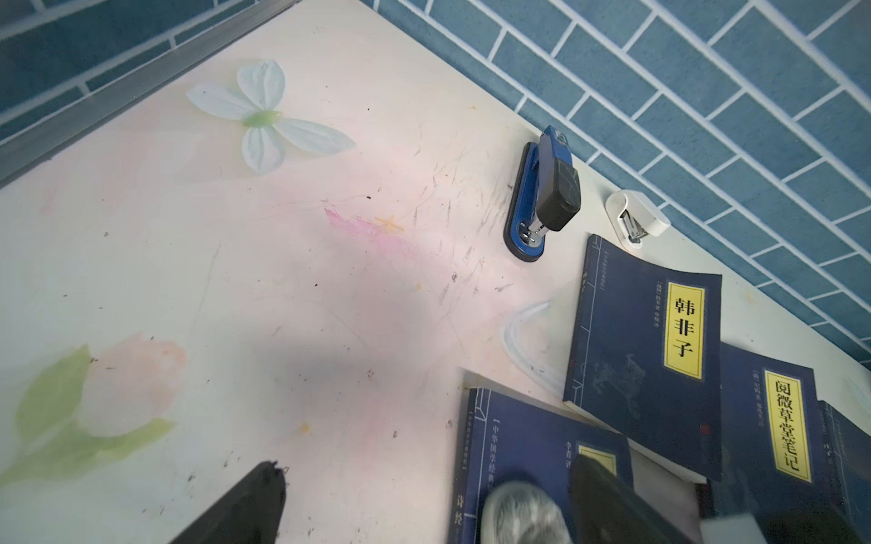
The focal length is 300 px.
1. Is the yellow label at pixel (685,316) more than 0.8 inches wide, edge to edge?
Yes.
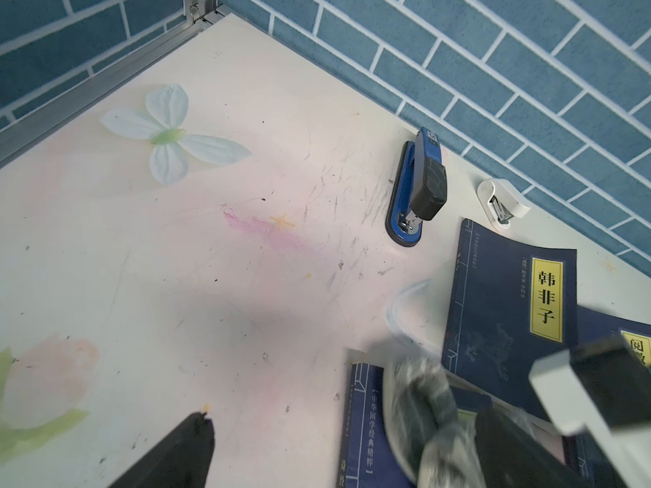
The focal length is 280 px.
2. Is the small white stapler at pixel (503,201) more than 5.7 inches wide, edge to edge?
No.
